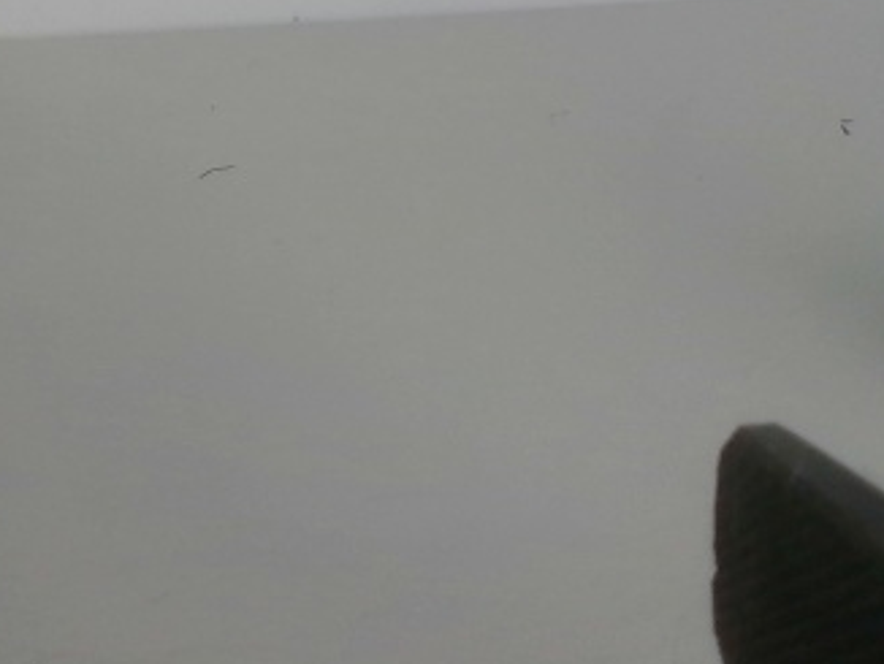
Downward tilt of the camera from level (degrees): 36°
